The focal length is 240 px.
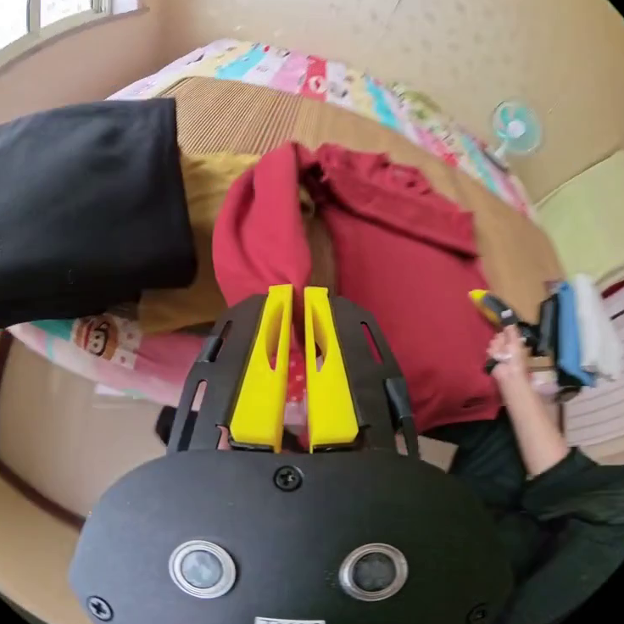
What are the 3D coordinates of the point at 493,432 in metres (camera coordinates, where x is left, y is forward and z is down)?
(-0.451, 0.458, 0.309)

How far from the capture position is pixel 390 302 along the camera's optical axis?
37.9 cm

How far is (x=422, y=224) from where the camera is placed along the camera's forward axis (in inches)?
18.13

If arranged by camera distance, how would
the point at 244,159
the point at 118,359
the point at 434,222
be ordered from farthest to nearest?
the point at 434,222, the point at 244,159, the point at 118,359

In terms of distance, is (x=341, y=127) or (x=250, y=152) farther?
(x=341, y=127)

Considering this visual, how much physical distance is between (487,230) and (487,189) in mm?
356

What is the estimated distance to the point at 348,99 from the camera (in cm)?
72.6

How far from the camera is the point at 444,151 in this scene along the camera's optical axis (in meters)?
0.820

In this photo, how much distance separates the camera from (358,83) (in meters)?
0.869

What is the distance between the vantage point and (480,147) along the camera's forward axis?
1.113 m

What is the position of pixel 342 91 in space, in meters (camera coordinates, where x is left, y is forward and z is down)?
(-0.151, 0.758, -0.955)

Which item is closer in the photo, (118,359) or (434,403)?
(118,359)

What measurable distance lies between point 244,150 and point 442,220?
0.483 m

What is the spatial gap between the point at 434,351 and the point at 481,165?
1247 mm

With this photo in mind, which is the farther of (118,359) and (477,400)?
(477,400)

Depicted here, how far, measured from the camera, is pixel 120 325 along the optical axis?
23.0 cm

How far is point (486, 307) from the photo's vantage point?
0.430 metres

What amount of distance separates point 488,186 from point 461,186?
33.2cm

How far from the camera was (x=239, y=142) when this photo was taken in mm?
435

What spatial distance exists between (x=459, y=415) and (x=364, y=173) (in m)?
0.565

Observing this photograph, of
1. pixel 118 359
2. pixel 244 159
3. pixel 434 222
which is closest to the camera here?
pixel 118 359

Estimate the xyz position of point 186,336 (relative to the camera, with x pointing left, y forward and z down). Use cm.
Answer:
(15.4, 26.9, 3.2)

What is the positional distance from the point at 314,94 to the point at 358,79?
1.910ft
